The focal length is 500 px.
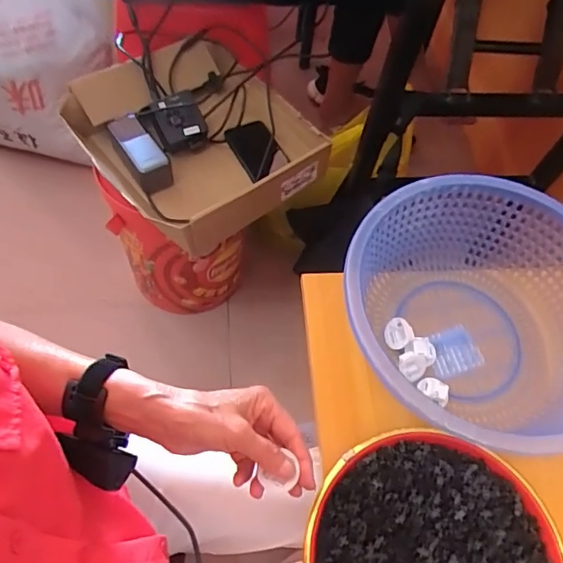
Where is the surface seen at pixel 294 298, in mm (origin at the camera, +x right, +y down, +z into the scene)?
(29, 37, 1078)

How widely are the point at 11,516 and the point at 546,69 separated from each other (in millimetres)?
879

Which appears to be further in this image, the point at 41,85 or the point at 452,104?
the point at 41,85

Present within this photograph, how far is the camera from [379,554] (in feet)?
1.41

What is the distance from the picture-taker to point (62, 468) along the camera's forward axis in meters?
0.37

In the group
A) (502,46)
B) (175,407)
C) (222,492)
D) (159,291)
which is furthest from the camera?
(159,291)

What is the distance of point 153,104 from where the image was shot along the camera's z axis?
0.78 meters

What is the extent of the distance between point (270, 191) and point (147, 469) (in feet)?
1.42

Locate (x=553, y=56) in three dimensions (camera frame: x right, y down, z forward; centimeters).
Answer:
(40.6, -33.5, 75.1)

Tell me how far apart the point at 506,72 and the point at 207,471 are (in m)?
0.69

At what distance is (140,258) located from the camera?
0.92 meters

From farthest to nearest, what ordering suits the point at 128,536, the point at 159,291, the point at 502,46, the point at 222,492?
1. the point at 159,291
2. the point at 502,46
3. the point at 222,492
4. the point at 128,536

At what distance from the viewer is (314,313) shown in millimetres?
577

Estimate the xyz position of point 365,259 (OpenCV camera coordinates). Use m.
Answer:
(0.086, -0.022, 0.512)

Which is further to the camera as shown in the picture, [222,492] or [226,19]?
[226,19]

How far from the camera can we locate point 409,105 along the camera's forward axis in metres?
0.76

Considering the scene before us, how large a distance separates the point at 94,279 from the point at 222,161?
2.211 ft

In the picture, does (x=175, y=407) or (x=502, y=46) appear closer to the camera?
(x=175, y=407)

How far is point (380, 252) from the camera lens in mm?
542

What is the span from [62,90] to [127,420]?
85.2cm

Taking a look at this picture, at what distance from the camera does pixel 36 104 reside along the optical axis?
1.03m

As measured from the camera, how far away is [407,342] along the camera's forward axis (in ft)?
1.71

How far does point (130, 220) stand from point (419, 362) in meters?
0.52
